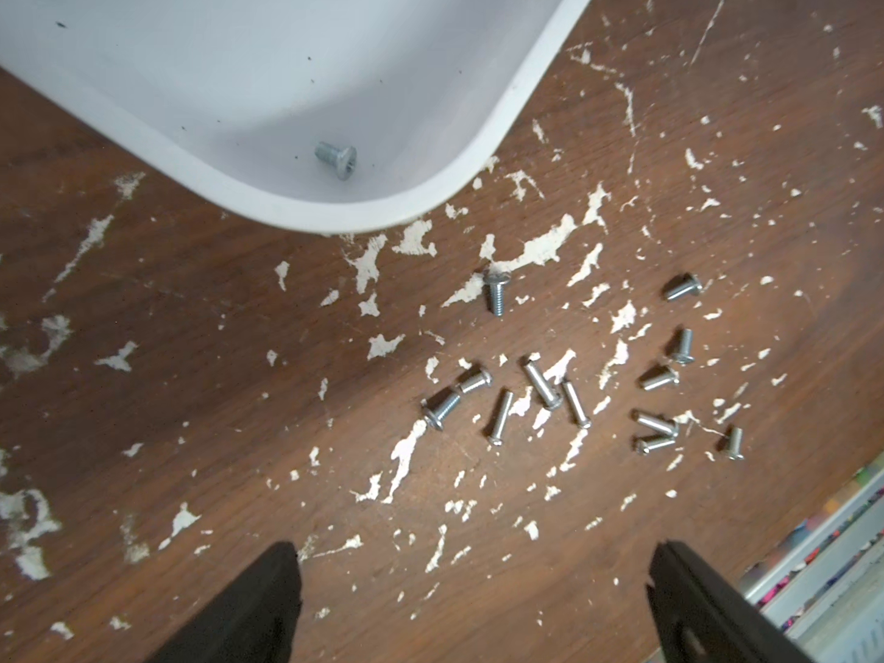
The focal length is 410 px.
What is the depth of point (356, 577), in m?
0.17
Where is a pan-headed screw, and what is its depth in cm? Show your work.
Position in the image: (553, 400)
Edges: (522, 363), (558, 408)
Size in pixels = sqrt((558 - 522)^2 + (408 - 363)^2) = 58 px
Real size: about 2.4 cm
Distance = focal length * real size / size in pixels = 410 * 2.4 / 58 = 17.0 cm
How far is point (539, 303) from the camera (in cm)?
17.9
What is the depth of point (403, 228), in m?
0.16
